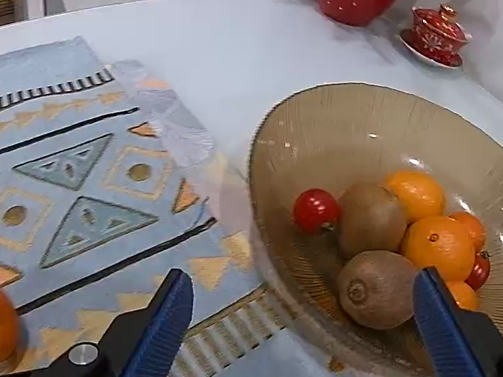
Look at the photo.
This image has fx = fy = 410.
Camera's view: is rightward or leftward the way to push the orange at (437,240) so it ends up touching the smaller tomato at (317,210)?
leftward
Should a gripper that must stay clear of the orange at (437,240) avoid moving left from the smaller tomato at (317,210), as seen by the camera?
no
Which side should I shove the amber bowl at (327,136) from, right or left, so it slides out of the frame across the more distant side edge?
right
